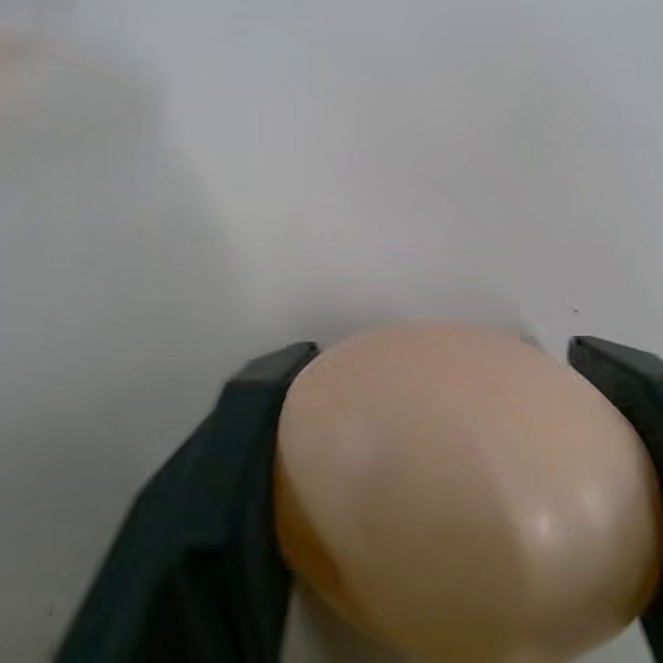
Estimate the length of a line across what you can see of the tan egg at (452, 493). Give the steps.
Real size ≈ 4.5 cm
Edges: (275, 493), (657, 493)
Size in the image = 657 - 275 = 382 px
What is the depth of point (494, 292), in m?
0.127
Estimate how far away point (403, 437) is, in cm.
6.4
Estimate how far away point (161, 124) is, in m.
0.149
